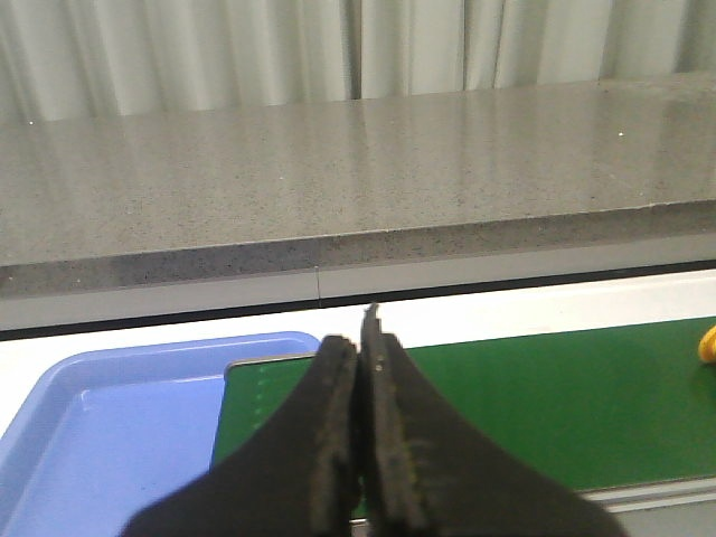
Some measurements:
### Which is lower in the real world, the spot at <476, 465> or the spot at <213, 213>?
the spot at <213, 213>

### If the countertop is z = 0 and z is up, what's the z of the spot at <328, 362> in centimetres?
approx. 20.1 cm

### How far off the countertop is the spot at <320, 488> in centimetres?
approx. 21.2 cm

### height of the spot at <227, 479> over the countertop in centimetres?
approx. 21.2 cm

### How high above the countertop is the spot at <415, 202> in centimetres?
approx. 0.0 cm

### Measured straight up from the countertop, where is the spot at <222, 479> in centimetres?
approx. 21.2 cm

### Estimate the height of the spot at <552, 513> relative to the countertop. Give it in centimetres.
approx. 21.2 cm

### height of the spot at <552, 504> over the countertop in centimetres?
approx. 21.2 cm

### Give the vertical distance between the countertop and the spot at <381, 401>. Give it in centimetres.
approx. 20.4 cm

